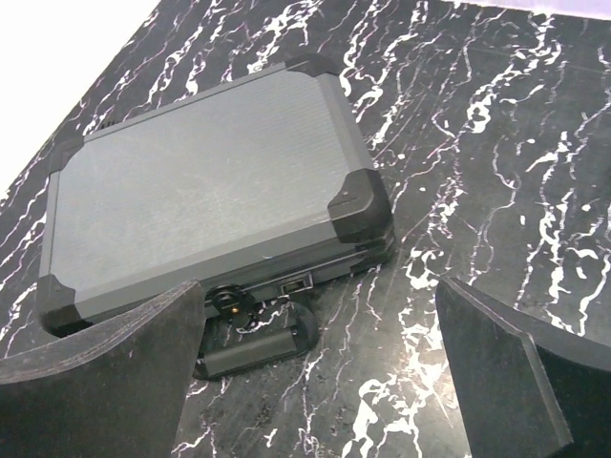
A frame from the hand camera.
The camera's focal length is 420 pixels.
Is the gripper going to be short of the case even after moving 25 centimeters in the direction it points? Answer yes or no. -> No.
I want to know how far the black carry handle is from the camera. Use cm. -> 37.9
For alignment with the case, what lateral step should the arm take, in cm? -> 8.7 left
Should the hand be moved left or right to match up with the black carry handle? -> left
